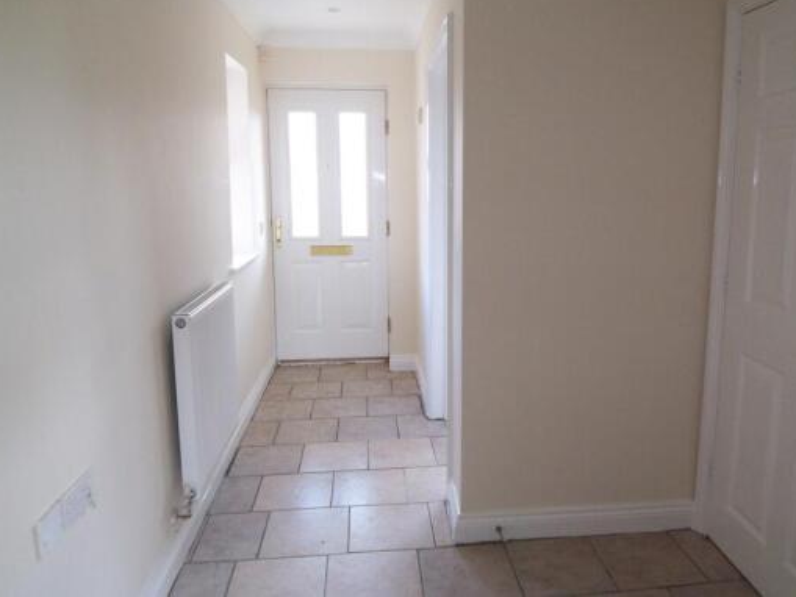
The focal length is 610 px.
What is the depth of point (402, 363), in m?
4.422
